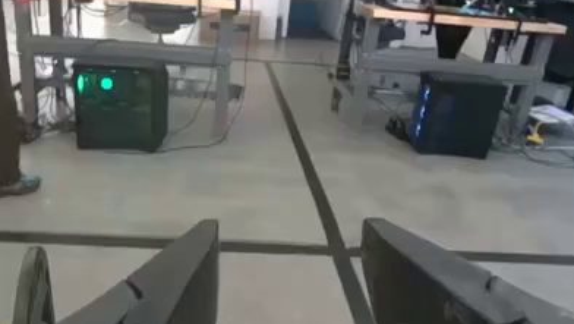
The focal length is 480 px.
The spot at 444,242 sits 7.0 feet from the camera.
Between the spot at 148,230 and the spot at 545,162, the one that lies farther from the camera is the spot at 545,162.
From the lens, the spot at 76,96 is about 8.2 feet away.
